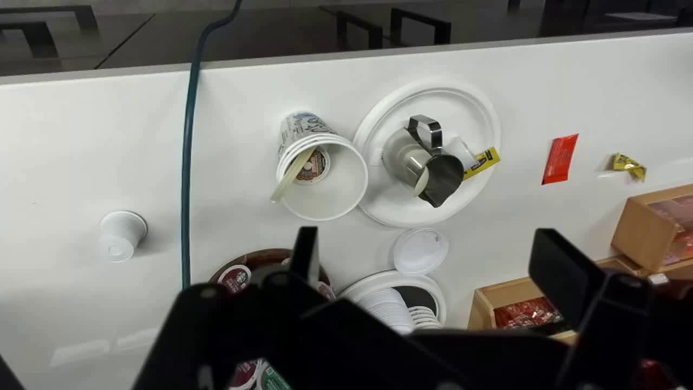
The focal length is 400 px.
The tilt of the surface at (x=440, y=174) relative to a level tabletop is 3°.
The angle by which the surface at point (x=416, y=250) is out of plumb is 88°.
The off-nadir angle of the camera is 34°.
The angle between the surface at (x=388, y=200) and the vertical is 77°.
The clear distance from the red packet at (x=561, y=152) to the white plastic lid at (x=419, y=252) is 18.4cm.
